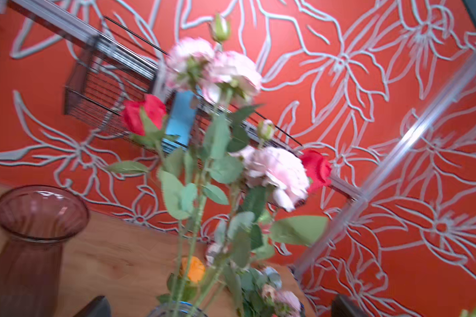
Would pushing the red rose @ (317, 164) to the right, as seen from the camera, move it toward the brown ribbed vase? -> No.
From the camera's view, which side of the brown ribbed vase, left or right, is farther from the gripper? -> Left.
